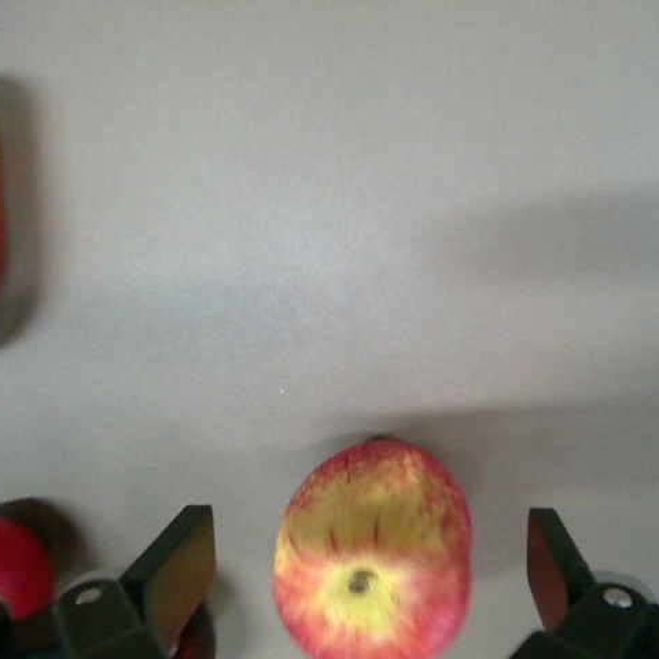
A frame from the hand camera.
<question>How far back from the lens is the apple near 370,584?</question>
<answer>~6.5 inches.</answer>
